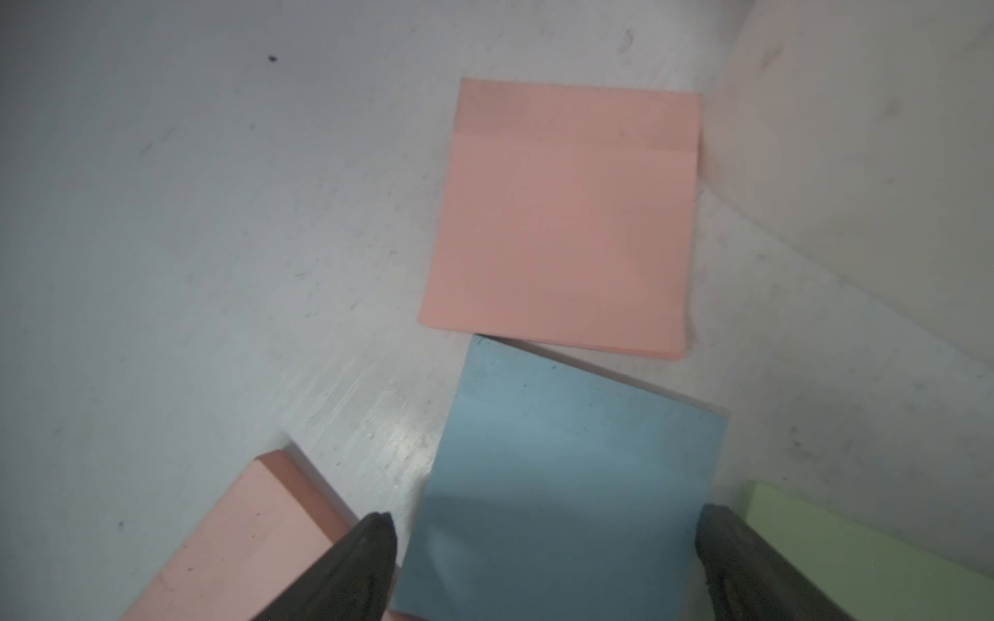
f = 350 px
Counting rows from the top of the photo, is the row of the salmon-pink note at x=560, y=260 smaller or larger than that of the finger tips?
smaller
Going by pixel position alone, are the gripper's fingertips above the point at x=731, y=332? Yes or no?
no
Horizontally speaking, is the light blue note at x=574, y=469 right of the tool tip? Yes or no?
yes
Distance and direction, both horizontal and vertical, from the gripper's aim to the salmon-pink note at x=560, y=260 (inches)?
0.4 inches to the right, 2.2 inches up
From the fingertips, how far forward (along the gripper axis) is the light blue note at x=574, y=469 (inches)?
0.4 inches
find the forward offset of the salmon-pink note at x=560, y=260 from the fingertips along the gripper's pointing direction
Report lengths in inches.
1.8 inches
